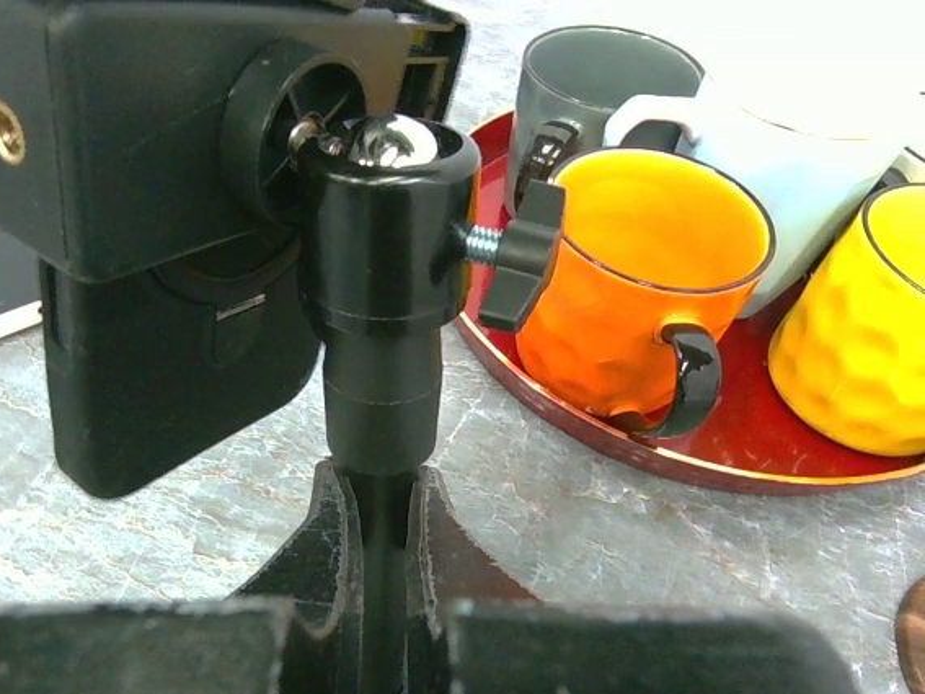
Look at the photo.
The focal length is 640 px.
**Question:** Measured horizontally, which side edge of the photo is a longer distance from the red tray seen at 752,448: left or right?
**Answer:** Left.

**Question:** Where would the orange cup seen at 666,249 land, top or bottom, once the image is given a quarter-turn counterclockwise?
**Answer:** Top.

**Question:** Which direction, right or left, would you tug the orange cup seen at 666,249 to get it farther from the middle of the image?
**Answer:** Right.

